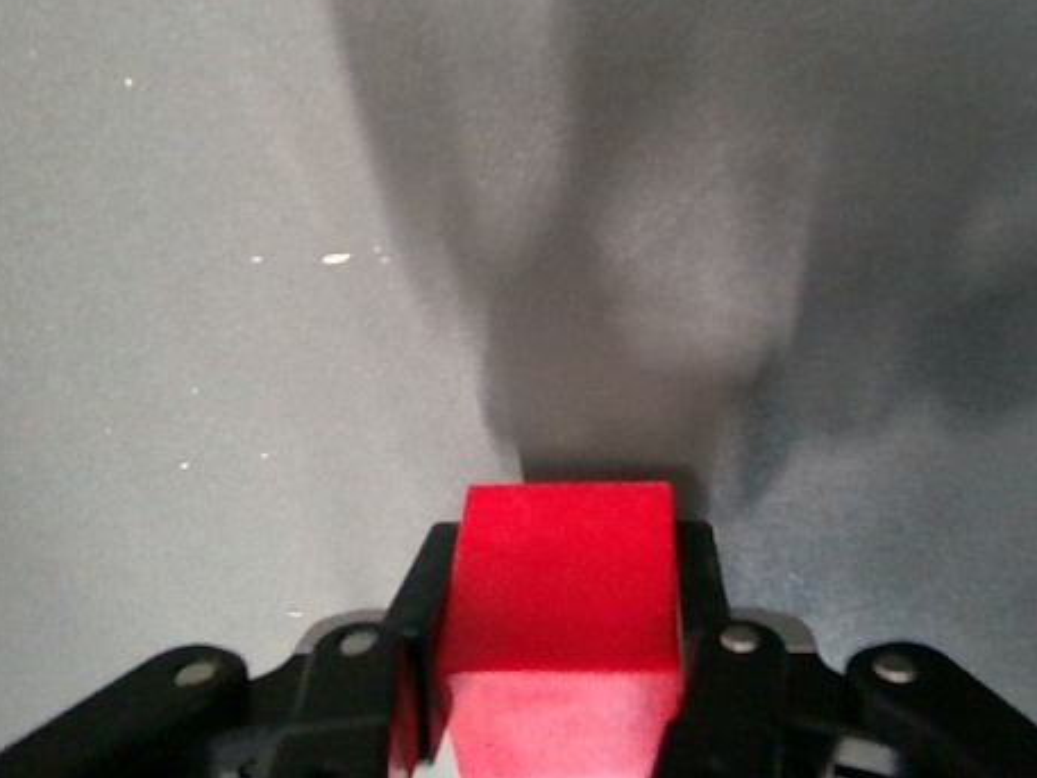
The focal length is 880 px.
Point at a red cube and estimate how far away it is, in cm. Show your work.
Pixel: (561, 599)
Opposite edges: (436, 639), (681, 639)
Span in pixels = 681 − 436 = 245 px
Actual span ≈ 3.4 cm
Distance from the camera = focal length × actual span / span in pixels = 880 × 3.4 / 245 = 12.2 cm
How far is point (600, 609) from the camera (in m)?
0.12
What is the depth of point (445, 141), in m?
0.12
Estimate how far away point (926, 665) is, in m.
0.11
